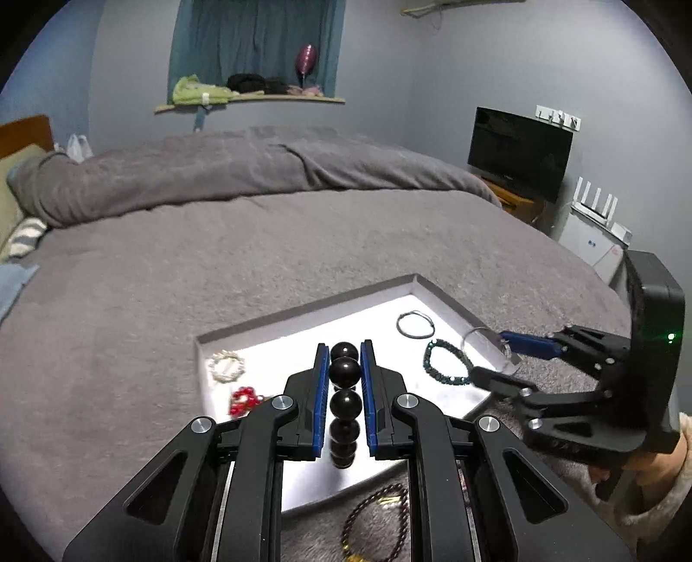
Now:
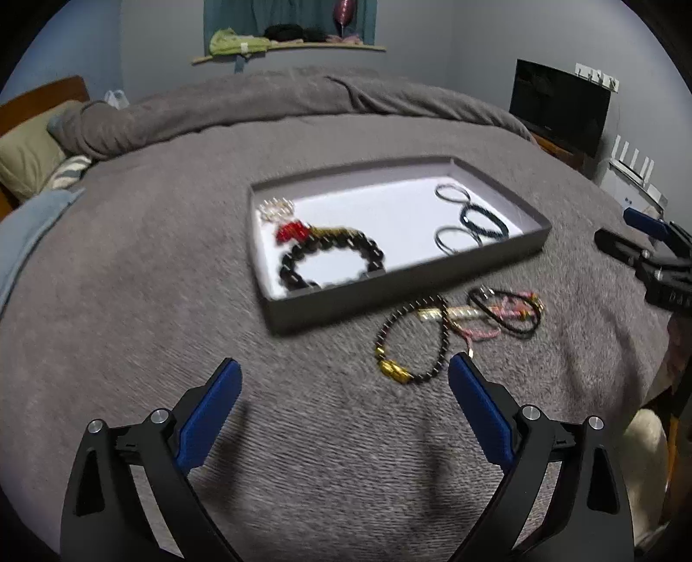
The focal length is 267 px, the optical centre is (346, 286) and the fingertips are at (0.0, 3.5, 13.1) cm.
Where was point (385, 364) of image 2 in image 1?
[350, 557]
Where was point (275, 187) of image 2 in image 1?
[223, 338]
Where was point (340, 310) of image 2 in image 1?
[305, 512]
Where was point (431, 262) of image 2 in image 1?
[385, 471]
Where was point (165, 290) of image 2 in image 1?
[129, 459]
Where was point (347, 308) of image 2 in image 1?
[311, 509]
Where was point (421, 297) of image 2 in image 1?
[381, 486]
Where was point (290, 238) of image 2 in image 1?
[243, 409]
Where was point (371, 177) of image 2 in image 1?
[328, 312]
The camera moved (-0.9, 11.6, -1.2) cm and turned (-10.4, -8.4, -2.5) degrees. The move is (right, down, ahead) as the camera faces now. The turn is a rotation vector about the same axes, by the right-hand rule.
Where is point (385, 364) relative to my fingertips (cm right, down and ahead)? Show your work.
Same point in image 1: (350, 557)
Lens distortion: too large to triangulate
Depth by eye ≈ 15.2 cm
Right of the camera ≈ 2.3 cm
Down from the camera ≈ 4.6 cm
From the fingertips = (right, down, depth) − fingertips = (2.3, 4.6, 15.2) − (0.0, 3.5, 13.1) = (2.3, 1.1, 2.1) cm
Is that point where the fingertips would close? no
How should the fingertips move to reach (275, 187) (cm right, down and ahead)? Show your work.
Same point in image 1: (223, 338)
Lens distortion: too large to triangulate
Depth by eye ≈ 28.9 cm
Right of the camera ≈ -8.3 cm
Down from the camera ≈ -11.5 cm
From the fingertips = (right, down, depth) − fingertips = (-8.3, -11.5, 28.9) − (0.0, 3.5, 13.1) = (-8.3, -15.0, 15.8) cm
Is that point where the fingertips would close? no
